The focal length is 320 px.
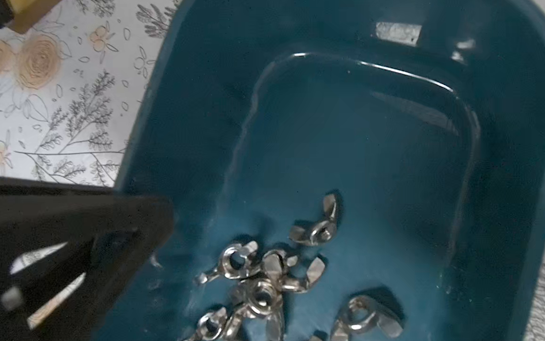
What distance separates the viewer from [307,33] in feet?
0.616

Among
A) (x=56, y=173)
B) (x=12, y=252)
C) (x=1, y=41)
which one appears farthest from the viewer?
(x=1, y=41)

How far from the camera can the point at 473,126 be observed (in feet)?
0.517

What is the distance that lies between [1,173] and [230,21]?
205mm

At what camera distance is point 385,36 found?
0.532ft

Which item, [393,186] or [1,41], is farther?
[1,41]

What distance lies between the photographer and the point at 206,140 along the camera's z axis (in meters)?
0.184

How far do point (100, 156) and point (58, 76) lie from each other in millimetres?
69

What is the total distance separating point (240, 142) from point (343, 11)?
0.296 feet

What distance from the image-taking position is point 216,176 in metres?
0.194

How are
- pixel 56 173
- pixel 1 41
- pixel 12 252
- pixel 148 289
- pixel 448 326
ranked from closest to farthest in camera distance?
pixel 12 252
pixel 448 326
pixel 148 289
pixel 56 173
pixel 1 41

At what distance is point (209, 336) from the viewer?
190 millimetres

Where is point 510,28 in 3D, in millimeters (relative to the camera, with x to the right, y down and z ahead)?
(93, -52, 111)

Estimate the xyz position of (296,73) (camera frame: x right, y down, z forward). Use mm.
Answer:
(16, -55, 197)

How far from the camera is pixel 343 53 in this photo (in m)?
0.187

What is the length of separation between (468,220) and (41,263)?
17.8cm

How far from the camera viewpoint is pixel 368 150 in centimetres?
17.6

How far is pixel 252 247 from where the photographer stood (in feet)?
0.617

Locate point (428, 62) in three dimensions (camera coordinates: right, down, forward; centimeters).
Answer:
(8.7, -5.6, 16.5)

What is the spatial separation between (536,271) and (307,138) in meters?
0.128

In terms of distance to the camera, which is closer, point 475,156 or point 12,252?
point 12,252

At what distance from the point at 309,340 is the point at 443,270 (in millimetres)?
82

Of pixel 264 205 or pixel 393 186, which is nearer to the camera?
pixel 393 186
